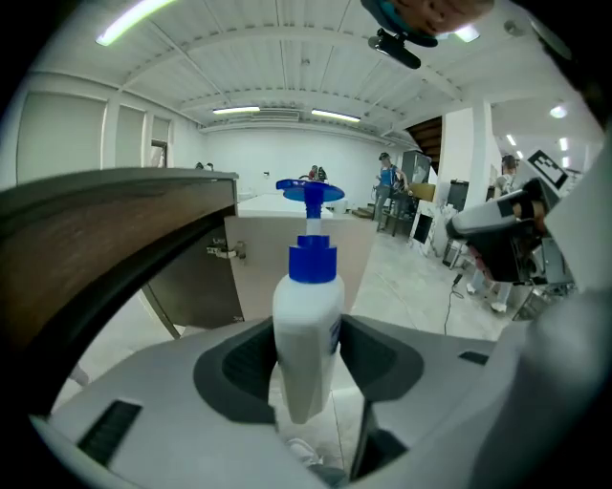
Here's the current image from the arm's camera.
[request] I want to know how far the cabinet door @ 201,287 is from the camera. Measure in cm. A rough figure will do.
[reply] 37 cm.
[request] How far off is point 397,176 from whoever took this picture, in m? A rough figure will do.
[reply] 2.60 m.
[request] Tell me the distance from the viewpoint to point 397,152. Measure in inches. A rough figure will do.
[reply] 164 in.
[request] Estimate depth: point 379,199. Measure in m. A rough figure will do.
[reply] 2.90 m.
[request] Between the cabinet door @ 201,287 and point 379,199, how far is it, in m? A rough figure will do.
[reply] 3.37 m.
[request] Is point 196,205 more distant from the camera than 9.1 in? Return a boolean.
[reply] False
